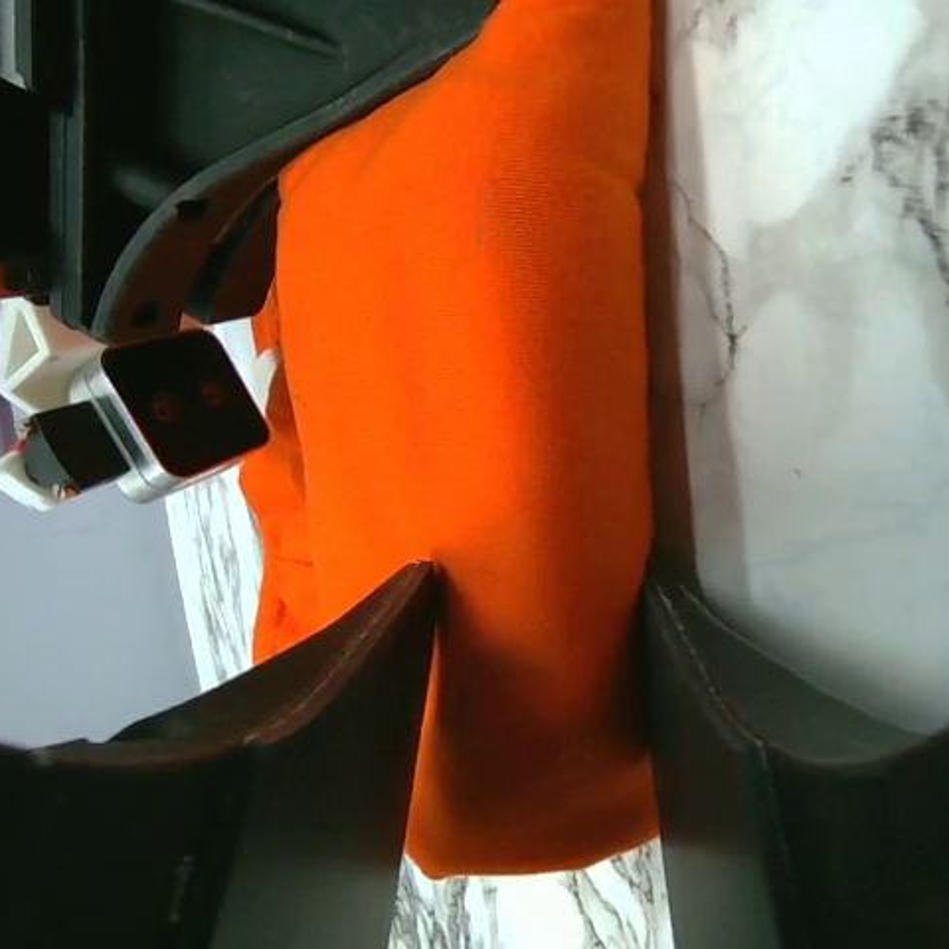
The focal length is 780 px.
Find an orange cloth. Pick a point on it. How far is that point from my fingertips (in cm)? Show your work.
Where the fingertips would meet: pixel (535, 581), depth: about 14.9 cm
Orange cloth: pixel (451, 317), depth: about 12.7 cm
Ahead = object depth - fingertip depth = 12.7 - 14.9 = -2.2 cm
Right of the fingertips: about -1.3 cm
Down from the fingertips: about -4.6 cm
Total distance = sqrt(ahead^2 + right^2 + down^2) = sqrt((-2.2)^2 + (-1.3)^2 + (-4.6)^2) = 5.3 cm
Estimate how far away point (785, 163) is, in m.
0.114
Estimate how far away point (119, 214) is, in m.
0.168
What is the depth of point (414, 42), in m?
0.138
